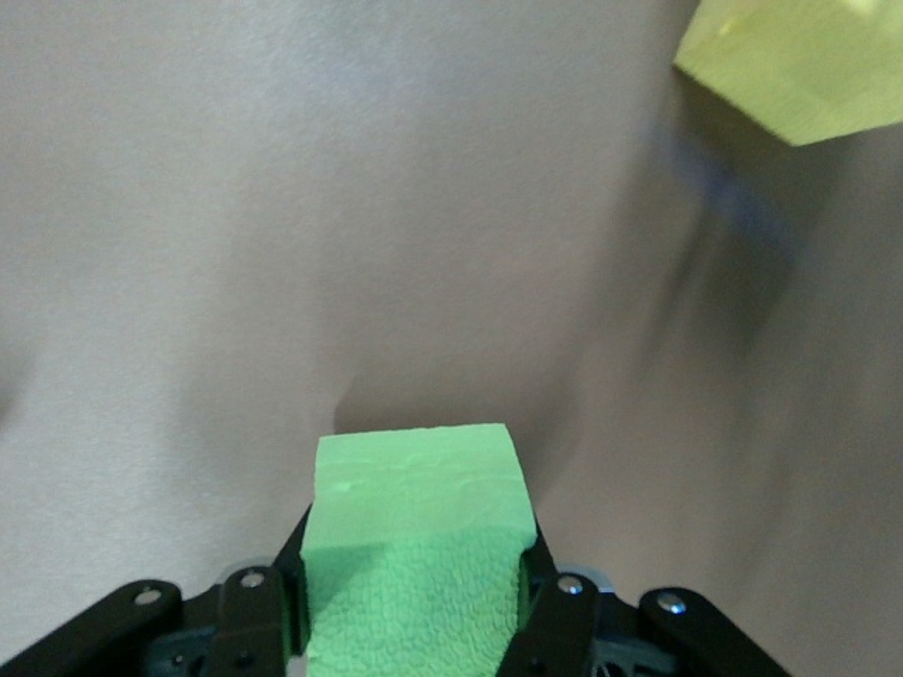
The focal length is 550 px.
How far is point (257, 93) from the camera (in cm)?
16.1
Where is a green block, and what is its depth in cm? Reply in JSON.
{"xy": [421, 525], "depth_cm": 12.7}
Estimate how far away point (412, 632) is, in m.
0.125
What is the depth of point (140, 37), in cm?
15.3
